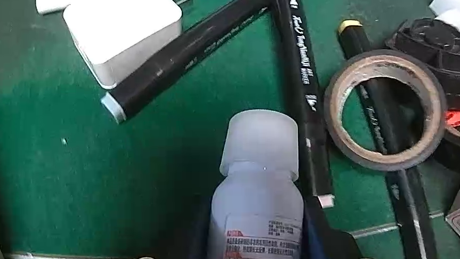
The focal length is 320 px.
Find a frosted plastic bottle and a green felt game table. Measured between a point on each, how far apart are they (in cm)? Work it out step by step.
Frosted plastic bottle: at (256, 226), depth ≈ 9.5 cm
Green felt game table: at (63, 96), depth ≈ 13.8 cm
Offset in the image plane ≈ 10.6 cm
Depth offset = 13.8 − 9.5 = 4.3 cm
Total distance = √(offset in the image plane² + depth offset²) = √(10.6² + 4.3²) = 11.4 cm
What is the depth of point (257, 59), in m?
0.167
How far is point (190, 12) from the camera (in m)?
0.172
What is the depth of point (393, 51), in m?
0.140
